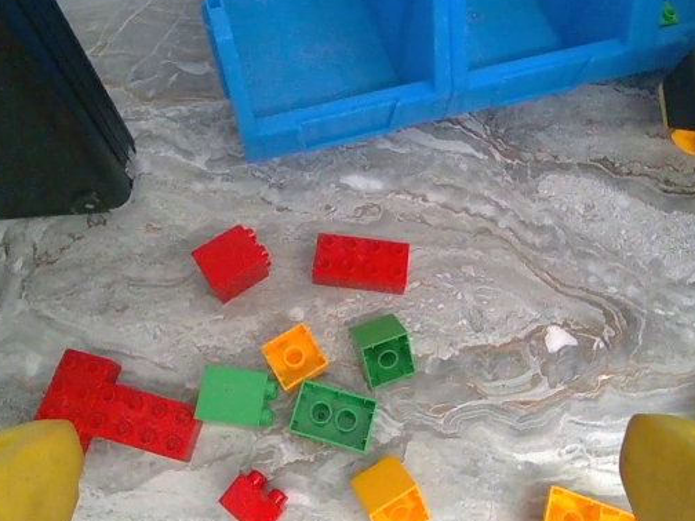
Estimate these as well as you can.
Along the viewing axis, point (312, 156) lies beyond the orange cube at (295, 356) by 73 mm.
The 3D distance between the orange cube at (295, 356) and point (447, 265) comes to 127 mm.
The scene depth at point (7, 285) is 376 mm.
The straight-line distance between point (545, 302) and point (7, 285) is 379 mm.
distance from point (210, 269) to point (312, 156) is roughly 129 mm
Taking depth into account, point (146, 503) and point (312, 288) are 168 mm apart.
